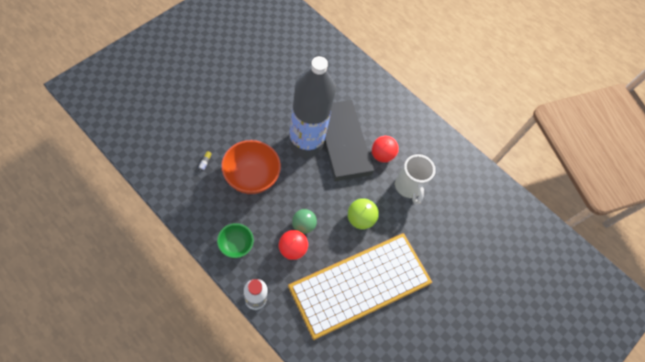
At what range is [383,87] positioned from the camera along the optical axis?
137.5cm

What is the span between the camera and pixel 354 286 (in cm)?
110.8

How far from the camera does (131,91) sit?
1278mm

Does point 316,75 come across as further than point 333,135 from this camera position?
No

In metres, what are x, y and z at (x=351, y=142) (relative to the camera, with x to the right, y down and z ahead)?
(0.073, -0.096, 1.255)

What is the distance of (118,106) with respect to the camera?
1253 mm

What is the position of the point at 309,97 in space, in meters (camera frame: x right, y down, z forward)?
(-0.027, -0.173, 1.037)

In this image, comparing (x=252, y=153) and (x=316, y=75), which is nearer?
(x=316, y=75)

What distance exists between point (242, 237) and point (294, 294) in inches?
7.03

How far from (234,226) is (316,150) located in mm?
284

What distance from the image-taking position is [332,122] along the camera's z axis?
4.181 feet

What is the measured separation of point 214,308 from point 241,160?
33.22 inches

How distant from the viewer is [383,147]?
1225 mm

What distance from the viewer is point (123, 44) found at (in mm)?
1340

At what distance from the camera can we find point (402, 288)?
3.664 feet

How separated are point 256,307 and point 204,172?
1.182ft

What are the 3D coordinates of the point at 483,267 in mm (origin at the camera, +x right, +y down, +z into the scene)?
(374, 202, 1180)

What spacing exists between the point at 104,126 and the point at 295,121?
19.62 inches

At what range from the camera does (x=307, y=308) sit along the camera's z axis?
107.4 centimetres

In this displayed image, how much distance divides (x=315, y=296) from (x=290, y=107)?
1.664ft
